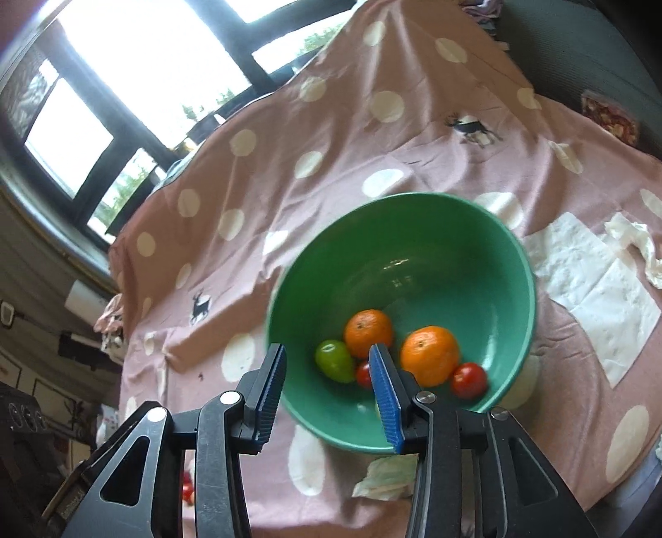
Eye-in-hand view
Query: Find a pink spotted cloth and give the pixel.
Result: (339,137)
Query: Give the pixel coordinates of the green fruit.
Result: (333,360)
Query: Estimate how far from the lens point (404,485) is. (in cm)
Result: 13.2 centimetres
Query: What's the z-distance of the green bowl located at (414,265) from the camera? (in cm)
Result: 23.9 centimetres
